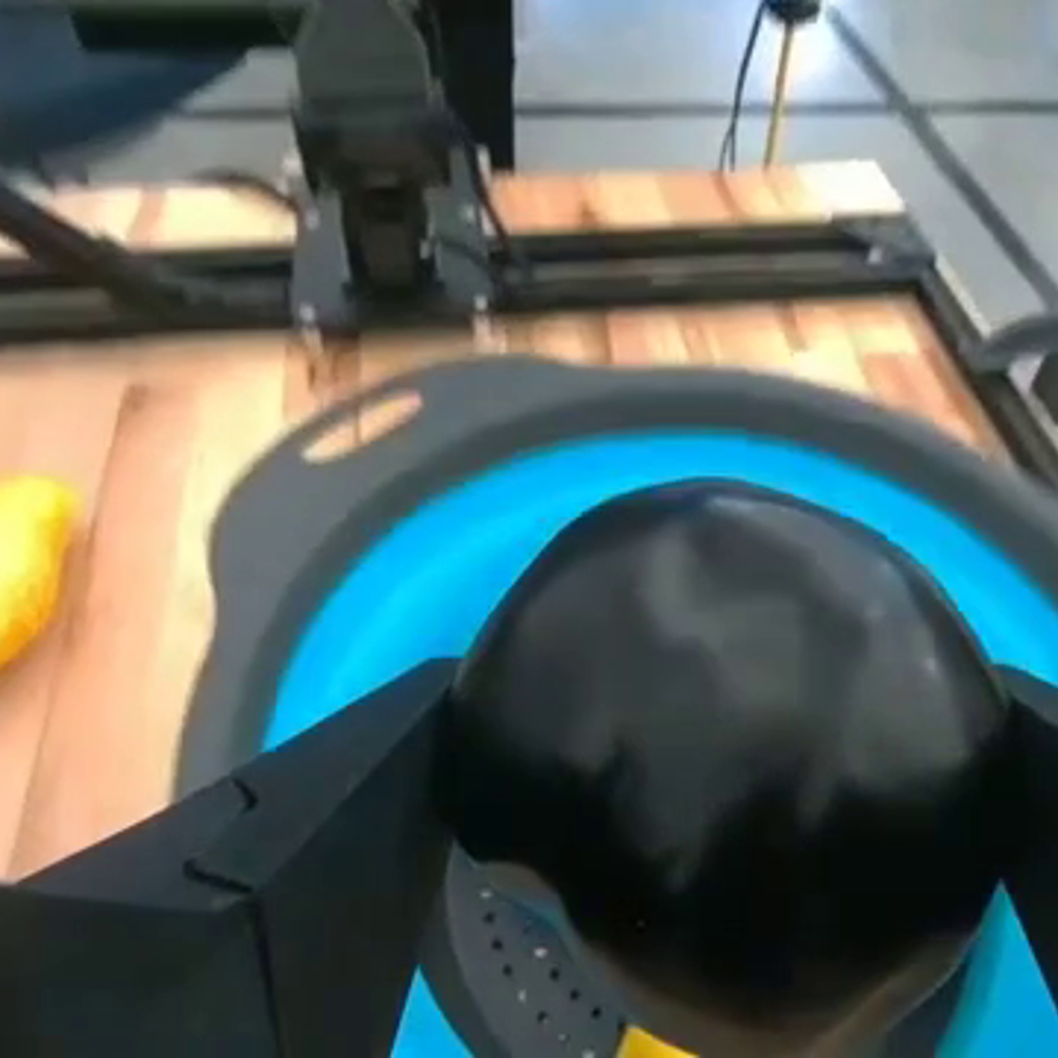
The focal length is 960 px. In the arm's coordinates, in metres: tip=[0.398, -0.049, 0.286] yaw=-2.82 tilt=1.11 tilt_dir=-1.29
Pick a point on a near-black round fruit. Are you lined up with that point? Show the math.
Near-black round fruit: pixel (724, 733)
Going straight down, the gripper lands at: (735, 697)
Offset right in the picture ≈ -0.005 m
Offset up in the picture ≈ -0.018 m
Picture right, in the arm's axes = (cos(yaw), sin(yaw)) = (cos(-2.82), sin(-2.82)) = (-0.949, -0.316)
Picture up, in the arm's axes = (-sin(yaw), cos(yaw)) = (0.316, -0.949)
Move = offset right × picture right + offset up × picture up = -0.005 × (-0.949, -0.316) + (-0.018) × (0.316, -0.949) = (-0.001, 0.019) m
Target = tip + move = (0.398, -0.049) + (-0.001, 0.019) = (0.397, -0.030) m
Length of the move = √((-0.001)² + 0.019²) = 0.019 m
Lined up (within 0.02 m)? 0.019 < 0.02, so yes
